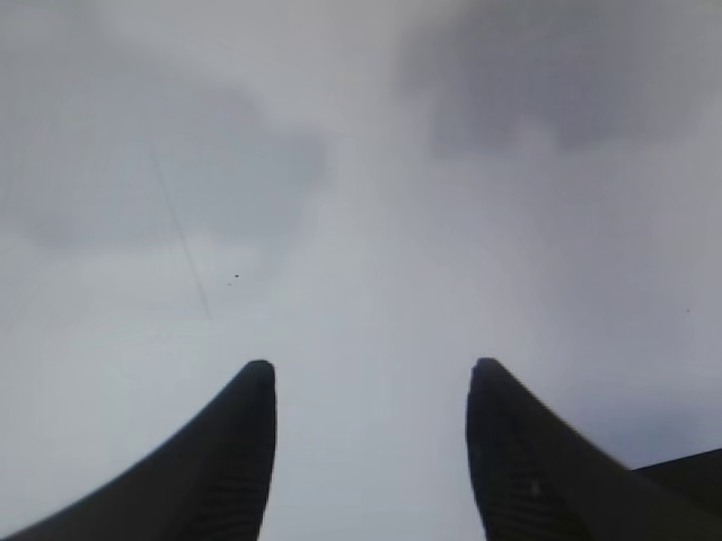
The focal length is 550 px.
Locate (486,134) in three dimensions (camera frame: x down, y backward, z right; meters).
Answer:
(-0.050, -0.237, 0.053)

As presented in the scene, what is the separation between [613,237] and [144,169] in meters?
0.20

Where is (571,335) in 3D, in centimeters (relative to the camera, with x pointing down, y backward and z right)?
(3.8, -25.6, 9.7)

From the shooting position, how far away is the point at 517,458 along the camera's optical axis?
0.09m

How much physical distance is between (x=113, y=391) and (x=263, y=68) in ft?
0.51

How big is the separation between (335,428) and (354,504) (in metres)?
0.04

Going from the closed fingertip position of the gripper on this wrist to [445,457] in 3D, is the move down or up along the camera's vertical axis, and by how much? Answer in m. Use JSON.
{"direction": "down", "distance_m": 0.065}

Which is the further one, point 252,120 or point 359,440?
point 359,440

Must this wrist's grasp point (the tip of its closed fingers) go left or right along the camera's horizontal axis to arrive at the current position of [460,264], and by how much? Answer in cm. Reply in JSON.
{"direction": "right", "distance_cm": 4.2}

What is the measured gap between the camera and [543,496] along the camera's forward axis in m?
0.08

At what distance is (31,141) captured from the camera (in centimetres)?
22.5

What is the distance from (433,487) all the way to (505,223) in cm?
13.0

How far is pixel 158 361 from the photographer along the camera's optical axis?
0.25m

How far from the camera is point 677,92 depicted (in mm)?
239

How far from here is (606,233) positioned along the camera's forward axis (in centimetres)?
24.8

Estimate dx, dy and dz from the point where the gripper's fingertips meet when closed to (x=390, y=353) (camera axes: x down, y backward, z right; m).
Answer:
(0.014, -0.131, 0.011)

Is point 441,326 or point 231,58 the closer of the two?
point 231,58

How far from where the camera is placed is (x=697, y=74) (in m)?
0.24

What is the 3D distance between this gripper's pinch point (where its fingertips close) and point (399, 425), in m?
0.15

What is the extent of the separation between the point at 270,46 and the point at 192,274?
100 millimetres

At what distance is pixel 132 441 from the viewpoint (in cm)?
25.2

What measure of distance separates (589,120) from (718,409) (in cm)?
15.5

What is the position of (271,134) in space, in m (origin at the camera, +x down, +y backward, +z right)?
(-0.049, -0.231, -0.037)

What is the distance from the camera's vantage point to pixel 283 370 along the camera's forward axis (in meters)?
0.25
